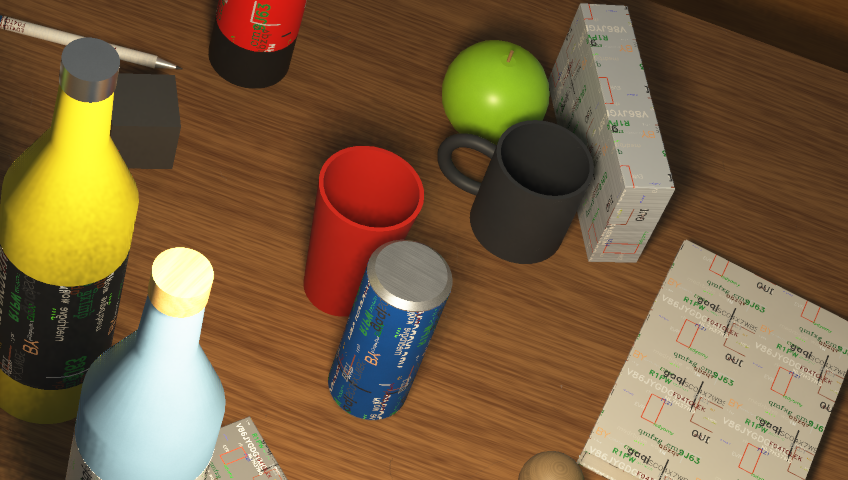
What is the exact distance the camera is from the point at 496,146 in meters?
1.38

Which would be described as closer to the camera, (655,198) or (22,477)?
(22,477)

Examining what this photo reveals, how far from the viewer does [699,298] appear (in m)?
1.42

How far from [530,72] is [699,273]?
185 mm

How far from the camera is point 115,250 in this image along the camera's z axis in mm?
1137

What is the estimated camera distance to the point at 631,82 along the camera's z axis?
4.679 ft

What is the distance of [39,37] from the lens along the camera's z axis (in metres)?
1.44

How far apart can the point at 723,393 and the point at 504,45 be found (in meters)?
0.29

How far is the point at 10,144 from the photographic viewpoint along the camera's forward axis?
4.531 feet

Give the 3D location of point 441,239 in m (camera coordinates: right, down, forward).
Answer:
(0.012, 0.000, 1.417)

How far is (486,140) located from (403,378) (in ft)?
0.66

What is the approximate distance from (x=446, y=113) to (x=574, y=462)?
0.980ft

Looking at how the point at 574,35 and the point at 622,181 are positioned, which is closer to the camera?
the point at 622,181

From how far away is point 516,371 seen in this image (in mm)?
1365

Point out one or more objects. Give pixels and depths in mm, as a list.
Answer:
- block (146,120): 1361 mm
- mug (513,207): 1377 mm

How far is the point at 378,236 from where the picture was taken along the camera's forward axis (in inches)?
50.10

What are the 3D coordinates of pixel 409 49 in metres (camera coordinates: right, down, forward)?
(-0.011, -0.143, 1.518)

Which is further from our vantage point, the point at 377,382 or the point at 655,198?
the point at 655,198
